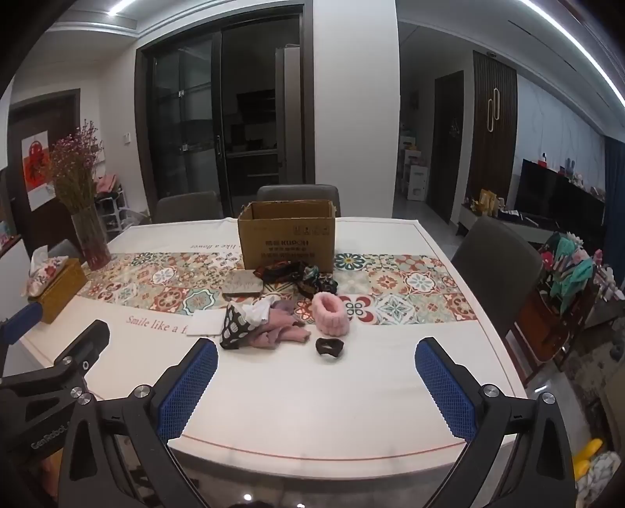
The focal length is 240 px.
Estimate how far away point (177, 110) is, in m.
1.429
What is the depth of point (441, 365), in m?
0.080
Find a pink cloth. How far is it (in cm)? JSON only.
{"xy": [283, 327], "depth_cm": 43.1}
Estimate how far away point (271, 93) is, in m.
2.715
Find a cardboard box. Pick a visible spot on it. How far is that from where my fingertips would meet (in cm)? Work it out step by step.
Where the fingertips would meet: pixel (318, 335), depth ≈ 12.9 cm
Cardboard box: pixel (274, 230), depth ≈ 54.6 cm
Forward = object depth − fingertip depth = 54.6 − 12.9 = 41.7 cm
Right of the fingertips ≈ -9.8 cm
Down from the fingertips ≈ -12.6 cm
Straight-line distance = √(forward² + right² + down²) = √(41.7² + (-9.8)² + (-12.6)²) = 44.7 cm
